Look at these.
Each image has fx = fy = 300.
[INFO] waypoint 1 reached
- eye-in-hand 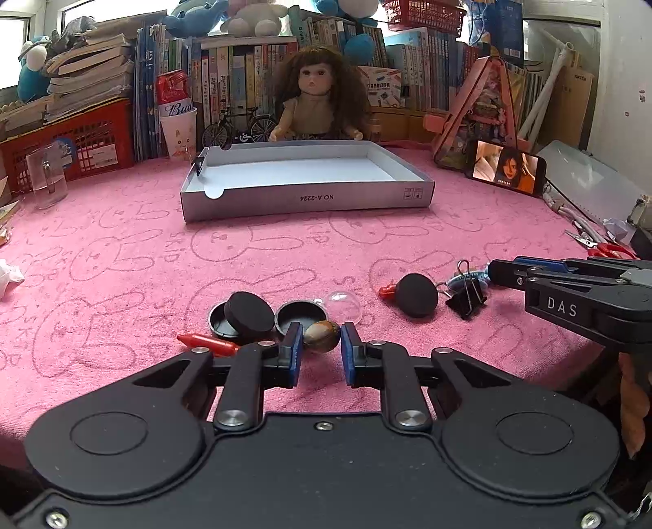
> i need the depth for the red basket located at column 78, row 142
~0.45 meters
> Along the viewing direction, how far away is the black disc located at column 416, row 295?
~0.21 meters
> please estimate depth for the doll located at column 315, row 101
~0.52 meters
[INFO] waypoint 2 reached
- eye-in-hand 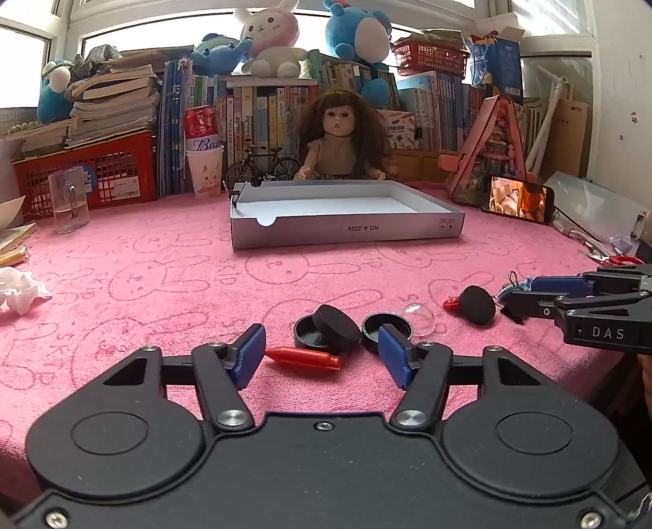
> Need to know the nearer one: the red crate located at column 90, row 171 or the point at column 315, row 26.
The red crate located at column 90, row 171
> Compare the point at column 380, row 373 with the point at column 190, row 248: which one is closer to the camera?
The point at column 380, row 373
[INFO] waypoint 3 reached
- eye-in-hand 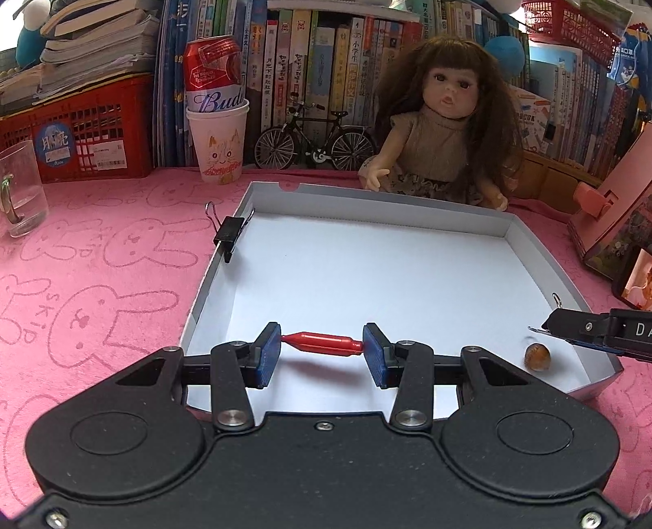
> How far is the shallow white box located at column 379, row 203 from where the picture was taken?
~0.30 meters
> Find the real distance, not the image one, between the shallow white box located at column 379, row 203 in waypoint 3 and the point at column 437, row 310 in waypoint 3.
~0.13 meters
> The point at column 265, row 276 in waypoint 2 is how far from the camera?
~0.27 meters
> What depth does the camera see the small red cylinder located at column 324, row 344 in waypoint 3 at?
~0.15 meters
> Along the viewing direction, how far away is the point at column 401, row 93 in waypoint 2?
~0.70 meters
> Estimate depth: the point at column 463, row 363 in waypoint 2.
~0.09 meters
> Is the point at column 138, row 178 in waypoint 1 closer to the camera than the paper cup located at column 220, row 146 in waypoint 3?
No
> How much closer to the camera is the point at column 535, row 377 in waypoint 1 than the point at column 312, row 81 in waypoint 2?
0.44 meters
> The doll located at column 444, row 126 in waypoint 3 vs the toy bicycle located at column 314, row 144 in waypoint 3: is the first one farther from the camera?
No
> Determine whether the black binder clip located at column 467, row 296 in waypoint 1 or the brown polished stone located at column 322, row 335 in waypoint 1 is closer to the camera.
The brown polished stone
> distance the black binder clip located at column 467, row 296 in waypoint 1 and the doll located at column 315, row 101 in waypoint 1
~0.47 meters
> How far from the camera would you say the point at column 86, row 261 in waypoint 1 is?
~0.24 meters
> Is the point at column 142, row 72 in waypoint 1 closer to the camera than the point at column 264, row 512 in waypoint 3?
No
